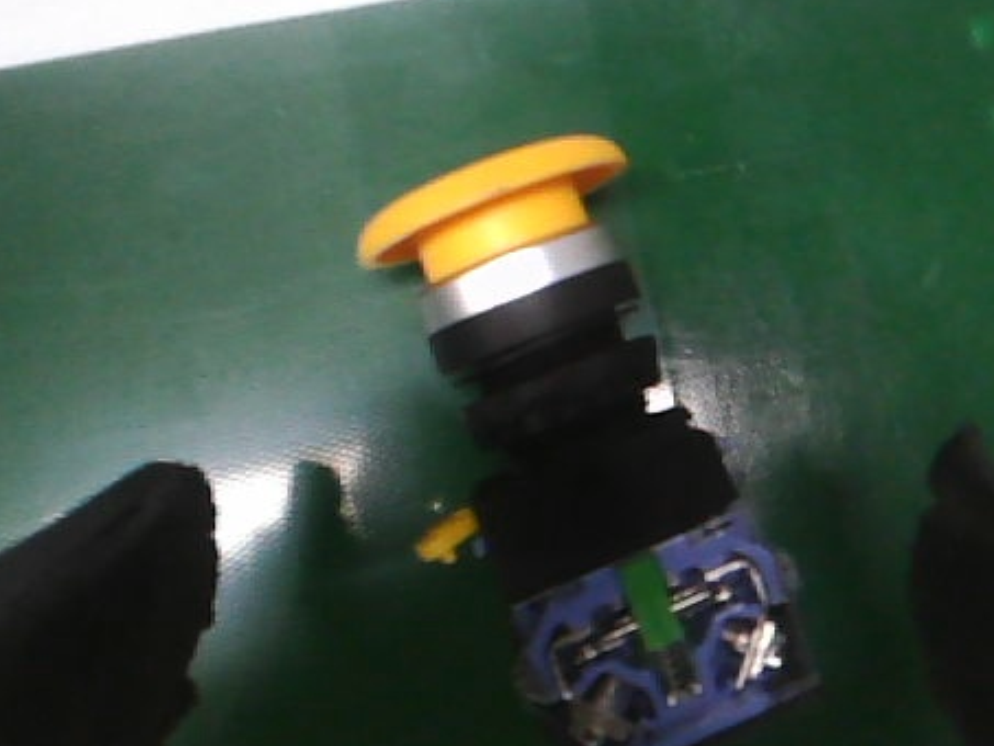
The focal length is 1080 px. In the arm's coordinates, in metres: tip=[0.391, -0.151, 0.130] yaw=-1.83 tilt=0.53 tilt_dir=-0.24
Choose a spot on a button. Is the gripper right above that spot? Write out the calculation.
Button: at (575, 516)
Spot straight below the gripper: (573, 582)
Error right in the picture ≈ 0.001 m
Error up in the picture ≈ 0.009 m
Picture right, in the arm's axes = (cos(yaw), sin(yaw)) = (cos(-1.83), sin(-1.83)) = (-0.256, -0.967)
Picture up, in the arm's axes = (-sin(yaw), cos(yaw)) = (0.967, -0.256)
Move = error right * picture right + error up * picture up = 0.001 * (-0.256, -0.967) + 0.009 * (0.967, -0.256) = (0.008, -0.003) m
Target = tip + move = (0.391, -0.151) + (0.008, -0.003) = (0.399, -0.154) m
Distance to move = sqrt(0.008^2 + (-0.003)^2) = 0.009 m
Lined up (within 0.02 m)? 0.009 < 0.02, so yes
